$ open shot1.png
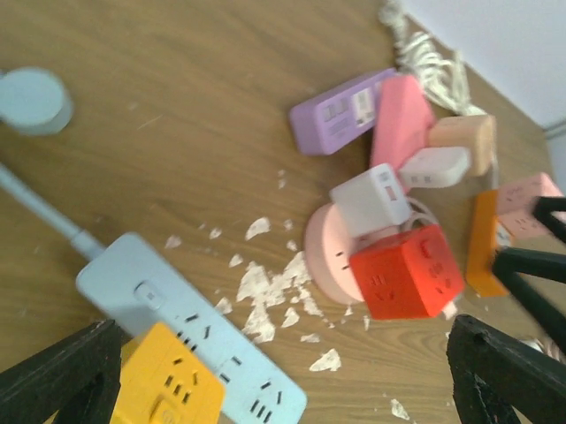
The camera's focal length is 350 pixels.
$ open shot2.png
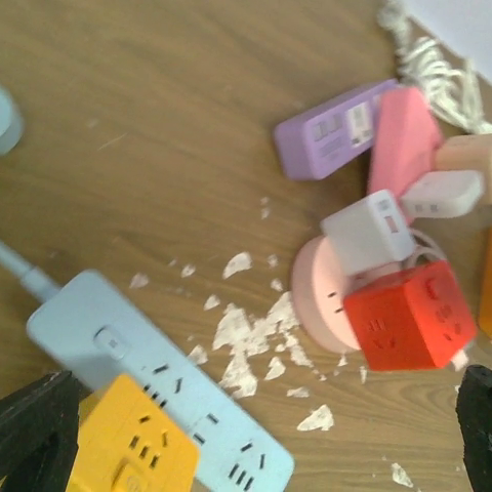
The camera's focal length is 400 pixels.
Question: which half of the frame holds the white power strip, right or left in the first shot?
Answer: left

